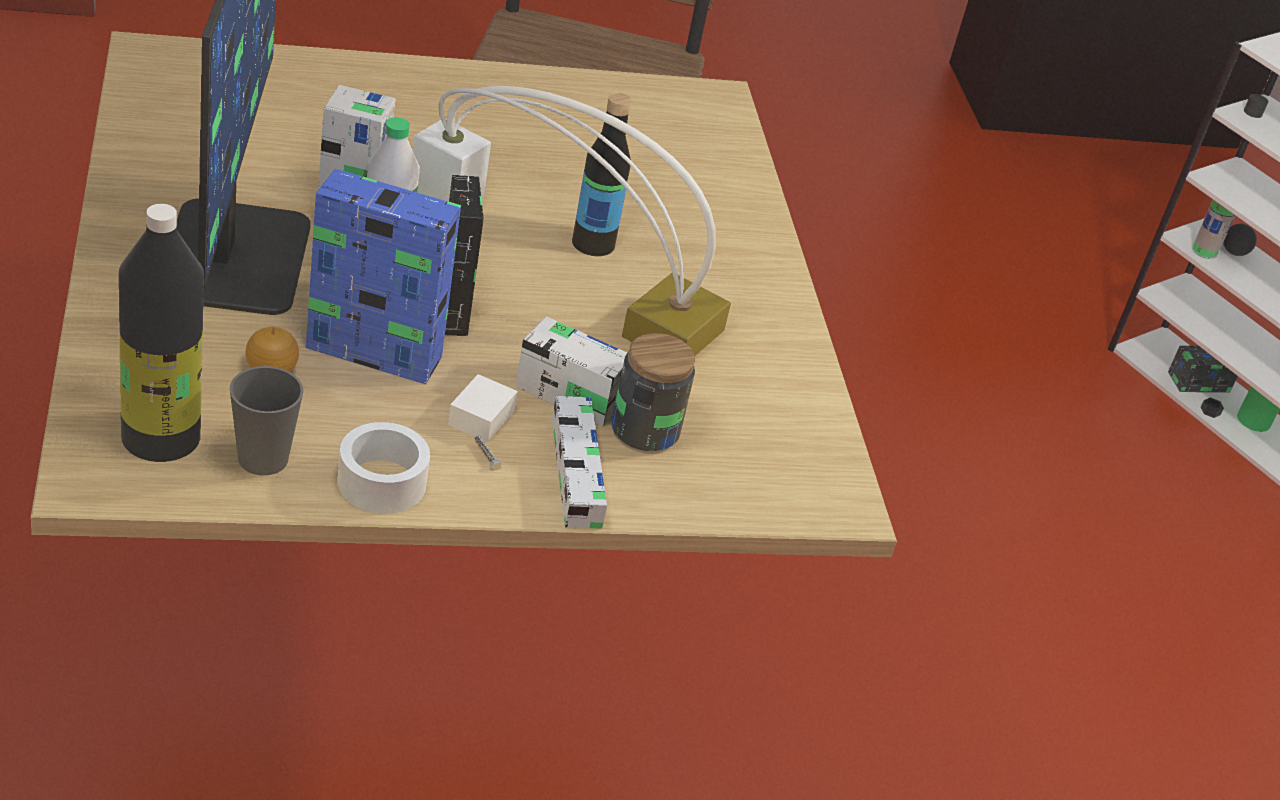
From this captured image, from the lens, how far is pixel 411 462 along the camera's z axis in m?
2.140

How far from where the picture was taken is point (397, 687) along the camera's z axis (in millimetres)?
3007

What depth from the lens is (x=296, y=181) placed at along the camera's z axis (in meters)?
2.557

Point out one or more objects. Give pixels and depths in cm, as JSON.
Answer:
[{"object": "monitor", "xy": [249, 232], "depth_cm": 243.4}, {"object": "jar", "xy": [653, 392], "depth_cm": 218.2}]

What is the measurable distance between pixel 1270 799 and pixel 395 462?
1.765 m

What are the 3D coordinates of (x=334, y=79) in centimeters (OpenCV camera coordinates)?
(-45.4, -47.7, 277.4)

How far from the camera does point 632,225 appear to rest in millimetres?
2610

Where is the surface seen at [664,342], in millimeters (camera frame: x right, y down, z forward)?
(29, -68, 2215)

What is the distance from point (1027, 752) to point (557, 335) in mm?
1321

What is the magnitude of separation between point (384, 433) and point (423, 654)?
1.014 meters

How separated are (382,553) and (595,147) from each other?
3.460 ft

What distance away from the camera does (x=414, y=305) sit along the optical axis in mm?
2205

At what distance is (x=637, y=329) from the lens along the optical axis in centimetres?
238.8

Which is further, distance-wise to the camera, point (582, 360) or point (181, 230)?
point (181, 230)

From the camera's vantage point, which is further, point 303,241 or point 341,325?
point 303,241

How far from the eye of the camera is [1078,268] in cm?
429.1

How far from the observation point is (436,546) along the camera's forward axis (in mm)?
3265

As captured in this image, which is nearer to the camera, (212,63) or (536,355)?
(212,63)
